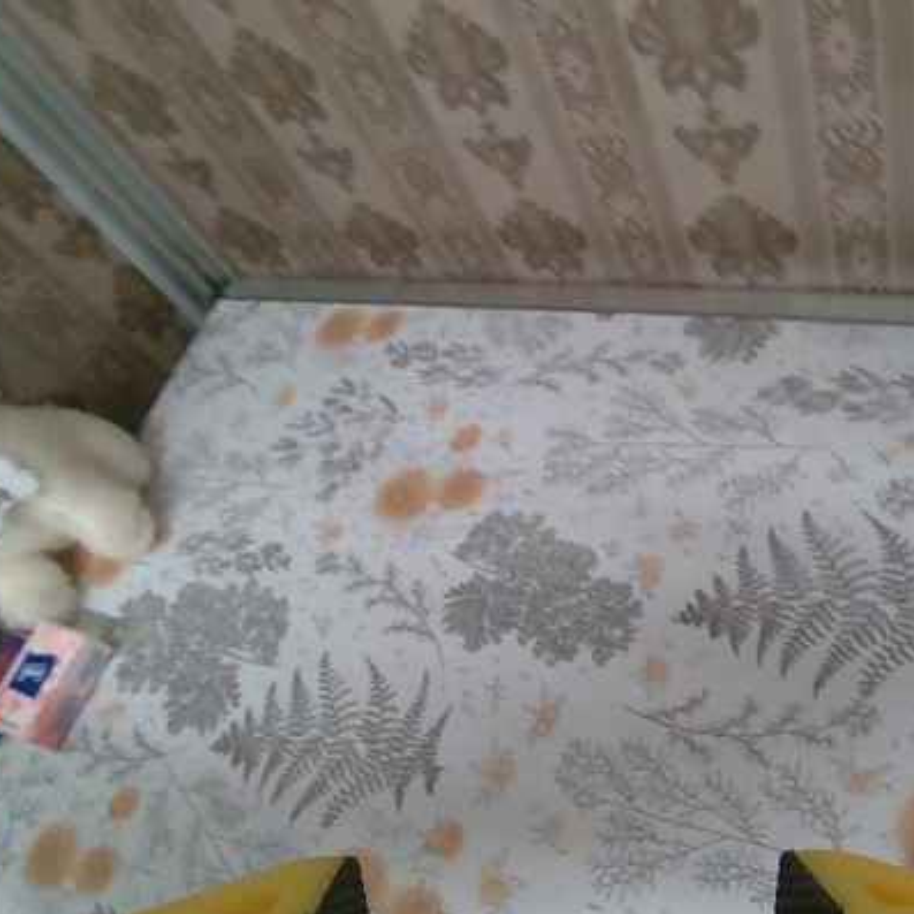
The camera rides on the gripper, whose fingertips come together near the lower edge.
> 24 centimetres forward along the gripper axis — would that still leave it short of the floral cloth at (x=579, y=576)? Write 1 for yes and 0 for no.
1
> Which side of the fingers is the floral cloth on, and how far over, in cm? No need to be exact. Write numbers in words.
One centimetre right
